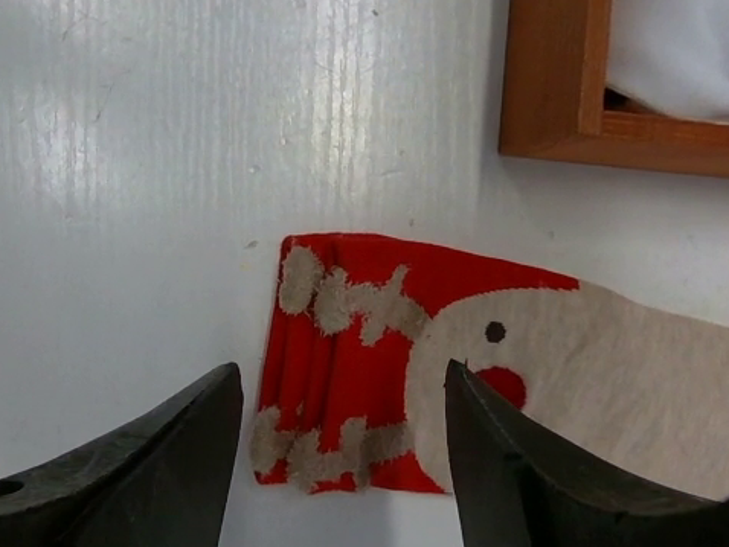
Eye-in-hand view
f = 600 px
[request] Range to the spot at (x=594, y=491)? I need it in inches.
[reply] Depth: 2.9 inches.
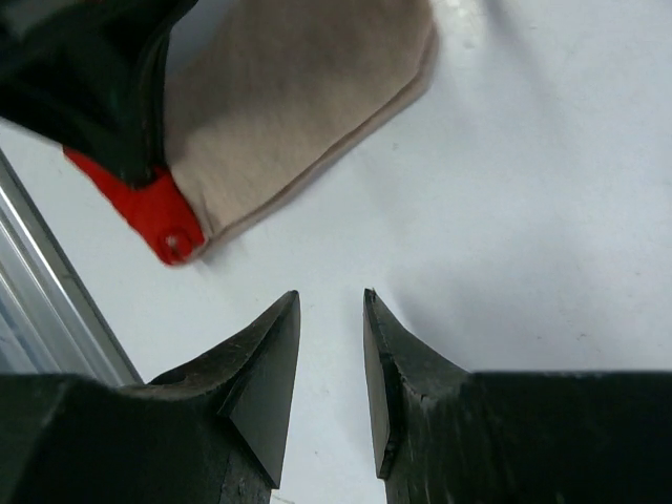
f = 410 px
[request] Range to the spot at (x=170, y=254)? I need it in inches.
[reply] Depth: 8.2 inches.
